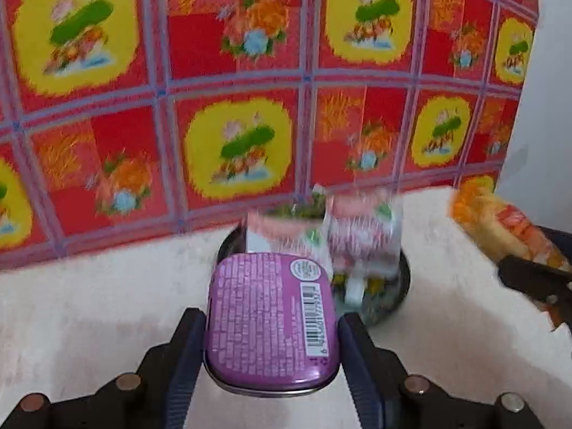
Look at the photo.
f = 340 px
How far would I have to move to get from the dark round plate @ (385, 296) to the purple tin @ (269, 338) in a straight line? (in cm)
19.2 cm

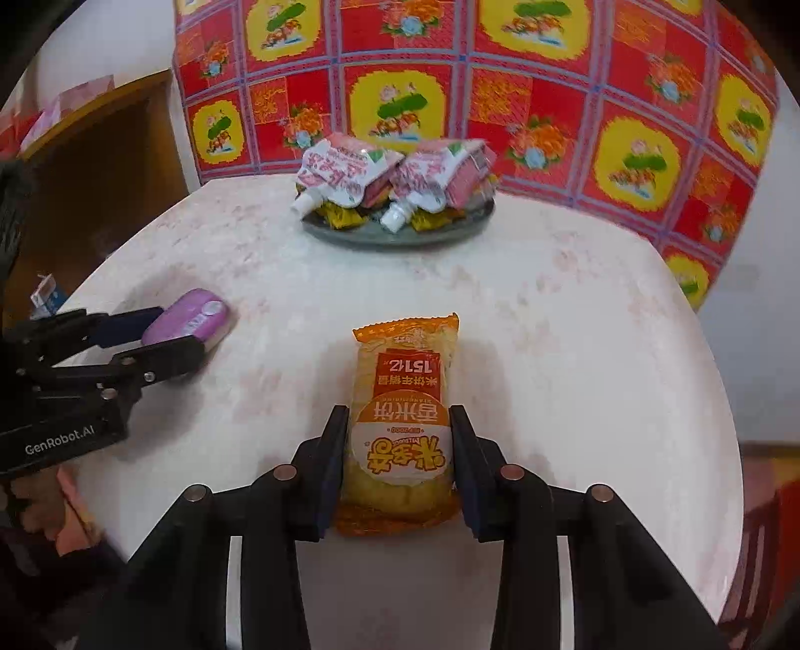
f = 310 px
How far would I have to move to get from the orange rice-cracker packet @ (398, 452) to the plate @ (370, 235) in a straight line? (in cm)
15.6 cm

